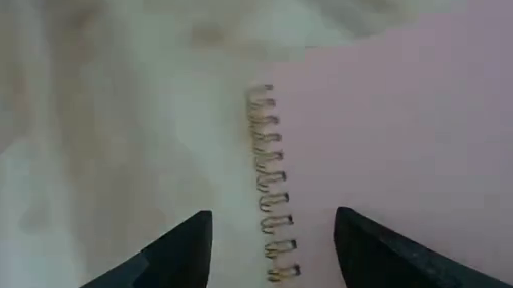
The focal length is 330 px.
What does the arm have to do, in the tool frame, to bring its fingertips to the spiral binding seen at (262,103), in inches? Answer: In the tool frame, the offset from the fingertips to the spiral binding seen at (262,103) is 0.1 in to the left, 1.1 in up and 2.4 in forward.
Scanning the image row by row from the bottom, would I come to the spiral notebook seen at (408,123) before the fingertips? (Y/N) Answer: N.
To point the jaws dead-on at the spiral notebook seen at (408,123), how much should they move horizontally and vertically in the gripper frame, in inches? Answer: Move the gripper 2.1 in to the right and 1.1 in up.
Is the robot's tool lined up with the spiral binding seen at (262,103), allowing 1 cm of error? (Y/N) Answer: N
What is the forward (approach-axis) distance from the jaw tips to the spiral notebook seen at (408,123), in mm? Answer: 27 mm ahead.
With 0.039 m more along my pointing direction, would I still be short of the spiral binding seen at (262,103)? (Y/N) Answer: Y
